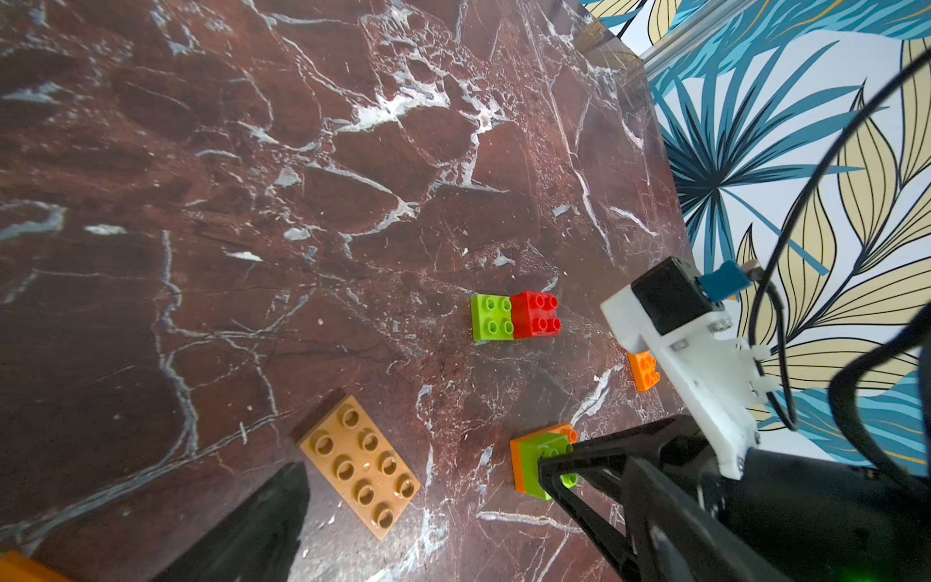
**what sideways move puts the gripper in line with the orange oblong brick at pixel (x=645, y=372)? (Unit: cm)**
20.1 cm right, more or less.

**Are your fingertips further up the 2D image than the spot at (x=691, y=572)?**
Yes.

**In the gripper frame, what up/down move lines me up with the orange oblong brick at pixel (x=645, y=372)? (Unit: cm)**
Go 15.1 cm down.

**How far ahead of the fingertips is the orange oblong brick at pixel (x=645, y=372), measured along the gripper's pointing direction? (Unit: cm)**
It's 22.1 cm.

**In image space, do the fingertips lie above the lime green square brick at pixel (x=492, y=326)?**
No.

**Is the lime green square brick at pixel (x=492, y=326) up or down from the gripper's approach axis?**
Shift down.

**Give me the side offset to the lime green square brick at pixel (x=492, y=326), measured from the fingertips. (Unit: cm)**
About 2.1 cm right, I think.

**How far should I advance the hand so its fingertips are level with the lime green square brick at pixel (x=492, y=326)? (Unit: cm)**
14.1 cm or so.

